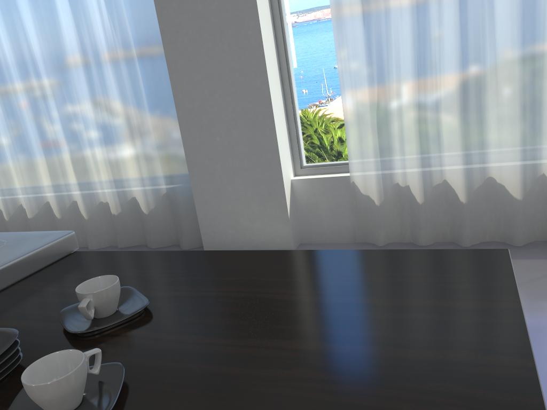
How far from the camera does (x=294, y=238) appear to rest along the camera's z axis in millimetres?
3470

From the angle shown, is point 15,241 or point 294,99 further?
point 294,99

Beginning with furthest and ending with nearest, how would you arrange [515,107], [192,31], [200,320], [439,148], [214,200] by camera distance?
[214,200]
[192,31]
[439,148]
[515,107]
[200,320]

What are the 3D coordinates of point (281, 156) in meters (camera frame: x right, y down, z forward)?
(0.05, -0.34, 3.29)

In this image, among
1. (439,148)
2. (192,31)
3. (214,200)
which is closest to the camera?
(439,148)

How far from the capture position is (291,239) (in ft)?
11.2

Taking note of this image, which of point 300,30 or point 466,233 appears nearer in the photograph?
point 466,233

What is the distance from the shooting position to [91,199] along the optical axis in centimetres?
407

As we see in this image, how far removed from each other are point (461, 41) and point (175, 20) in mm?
1853

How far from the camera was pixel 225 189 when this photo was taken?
350cm

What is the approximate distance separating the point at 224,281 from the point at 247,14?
8.20 feet

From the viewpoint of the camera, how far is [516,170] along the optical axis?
280 centimetres

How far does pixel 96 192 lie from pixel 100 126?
61cm

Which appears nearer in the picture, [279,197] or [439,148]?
[439,148]

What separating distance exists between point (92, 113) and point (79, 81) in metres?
0.28

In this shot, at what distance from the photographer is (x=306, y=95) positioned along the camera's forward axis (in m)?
3.35

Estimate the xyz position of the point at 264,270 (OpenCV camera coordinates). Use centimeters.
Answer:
(-2, 14, 99)

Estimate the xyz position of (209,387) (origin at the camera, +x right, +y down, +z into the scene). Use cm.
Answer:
(-9, 24, 63)

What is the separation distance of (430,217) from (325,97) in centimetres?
108

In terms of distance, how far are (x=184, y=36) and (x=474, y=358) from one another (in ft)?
10.1

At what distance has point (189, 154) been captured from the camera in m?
3.51

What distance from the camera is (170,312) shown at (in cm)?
87

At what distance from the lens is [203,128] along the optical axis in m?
3.41
